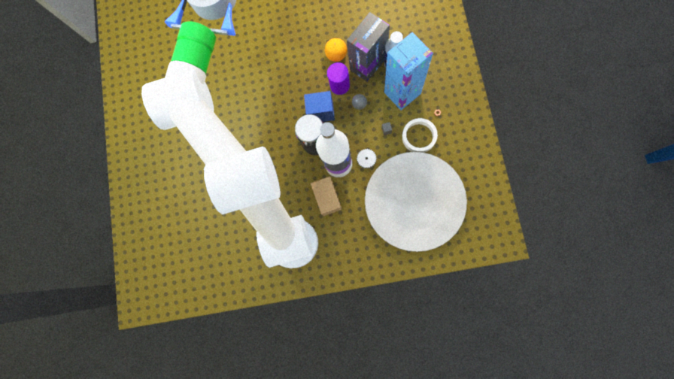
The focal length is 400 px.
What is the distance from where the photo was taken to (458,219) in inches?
41.48

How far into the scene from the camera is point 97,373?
77.19 inches

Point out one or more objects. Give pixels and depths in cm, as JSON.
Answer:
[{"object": "box", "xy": [368, 46], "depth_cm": 100.4}, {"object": "jar", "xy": [308, 132], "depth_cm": 100.9}, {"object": "block", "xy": [320, 105], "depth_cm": 108.1}, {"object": "ball", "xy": [359, 101], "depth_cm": 110.9}]

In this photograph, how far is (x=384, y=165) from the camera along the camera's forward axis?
109.3 centimetres

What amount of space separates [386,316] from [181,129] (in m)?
1.41

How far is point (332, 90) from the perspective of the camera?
45.49 inches

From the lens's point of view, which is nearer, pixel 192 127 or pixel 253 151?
pixel 253 151

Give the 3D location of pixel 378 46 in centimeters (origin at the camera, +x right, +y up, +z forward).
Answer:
(10.9, 37.1, 104.7)

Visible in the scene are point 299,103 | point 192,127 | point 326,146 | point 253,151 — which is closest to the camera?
point 253,151

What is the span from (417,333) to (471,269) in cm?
39.3

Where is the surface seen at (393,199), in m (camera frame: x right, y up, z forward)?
(0.152, -0.028, 1.091)

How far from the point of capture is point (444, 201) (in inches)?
42.43

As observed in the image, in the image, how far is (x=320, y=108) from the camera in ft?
3.54

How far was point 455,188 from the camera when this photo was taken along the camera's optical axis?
3.515ft

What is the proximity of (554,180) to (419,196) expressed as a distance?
1.19m

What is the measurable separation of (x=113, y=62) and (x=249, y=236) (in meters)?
0.70

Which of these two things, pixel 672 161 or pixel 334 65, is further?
pixel 672 161

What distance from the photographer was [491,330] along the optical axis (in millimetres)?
1847
